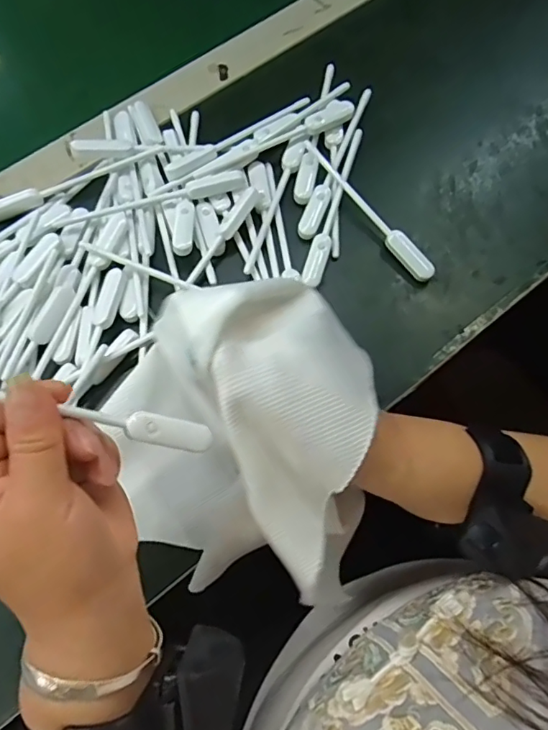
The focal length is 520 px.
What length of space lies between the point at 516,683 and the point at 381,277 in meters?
0.259

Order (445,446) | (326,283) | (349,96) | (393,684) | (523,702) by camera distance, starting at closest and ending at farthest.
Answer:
1. (523,702)
2. (393,684)
3. (445,446)
4. (326,283)
5. (349,96)

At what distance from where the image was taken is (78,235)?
0.382 m

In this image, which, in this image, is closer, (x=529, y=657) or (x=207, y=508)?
(x=529, y=657)

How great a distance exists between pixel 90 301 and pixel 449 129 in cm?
32.0

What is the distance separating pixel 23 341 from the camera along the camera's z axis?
1.147ft

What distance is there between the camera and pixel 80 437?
22.9 cm

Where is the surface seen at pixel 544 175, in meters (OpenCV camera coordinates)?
(0.221, -0.155, 0.417)

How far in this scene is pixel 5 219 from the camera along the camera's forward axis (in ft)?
1.292

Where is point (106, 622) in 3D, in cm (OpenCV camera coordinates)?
(-7.3, 11.2, 22.9)

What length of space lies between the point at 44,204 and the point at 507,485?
0.380 meters

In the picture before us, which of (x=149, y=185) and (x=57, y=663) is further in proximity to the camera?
(x=149, y=185)

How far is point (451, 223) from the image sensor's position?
1.313 ft

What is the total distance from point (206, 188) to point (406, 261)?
0.162m

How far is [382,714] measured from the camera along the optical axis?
9.86 inches

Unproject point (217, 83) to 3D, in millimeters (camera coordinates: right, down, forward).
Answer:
(-49, -247, 445)

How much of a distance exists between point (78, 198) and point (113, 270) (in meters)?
0.078

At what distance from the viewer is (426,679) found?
0.845 ft

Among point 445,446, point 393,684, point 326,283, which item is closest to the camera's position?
point 393,684

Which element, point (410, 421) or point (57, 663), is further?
point (410, 421)

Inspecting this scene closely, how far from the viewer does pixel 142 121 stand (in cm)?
42.0

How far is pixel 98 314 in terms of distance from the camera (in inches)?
14.10

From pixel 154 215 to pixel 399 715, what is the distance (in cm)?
34.6
